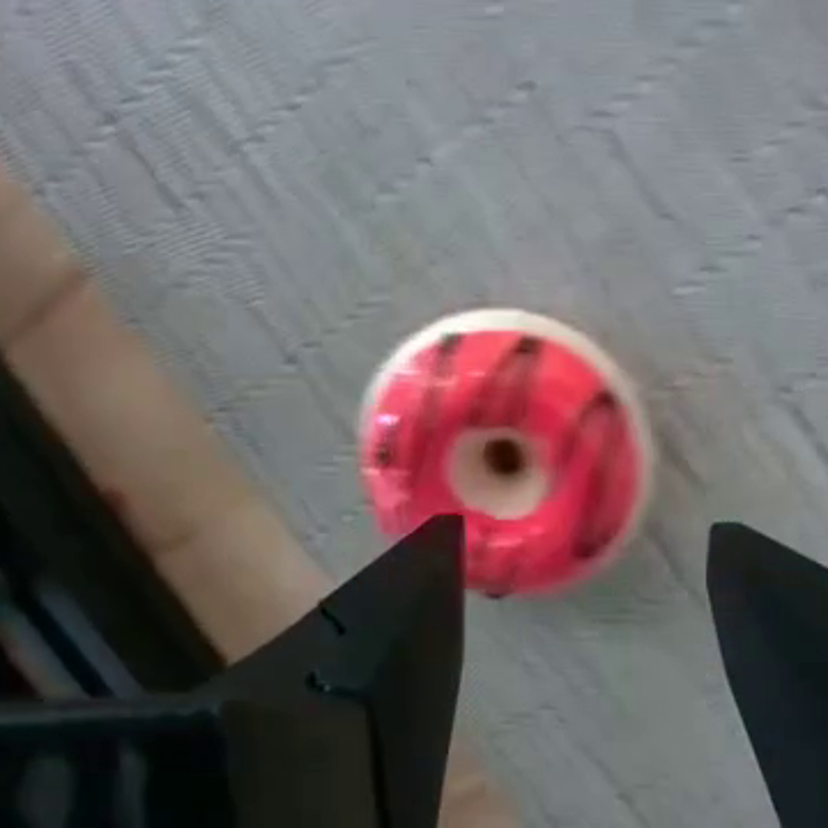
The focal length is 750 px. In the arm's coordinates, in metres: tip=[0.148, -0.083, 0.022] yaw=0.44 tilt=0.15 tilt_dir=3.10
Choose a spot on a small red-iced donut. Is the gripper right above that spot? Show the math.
Small red-iced donut: pixel (504, 451)
Where the gripper would land: (601, 515)
Offset right in the picture ≈ -0.017 m
Offset up in the picture ≈ 0.008 m
Picture right, in the arm's axes = (cos(yaw), sin(yaw)) = (cos(0.44), sin(0.44)) = (0.905, 0.426)
Picture up, in the arm's axes = (-sin(yaw), cos(yaw)) = (-0.426, 0.905)
Move = offset right × picture right + offset up × picture up = -0.017 × (0.905, 0.426) + 0.008 × (-0.426, 0.905) = (-0.019, 0.000) m
New position = tip + move = (0.148, -0.083) + (-0.019, 0.000) = (0.129, -0.083) m
Length of the move = √((-0.019)² + 0.000²) = 0.019 m
Lined up (within 0.02 m)? 0.019 < 0.02, so yes
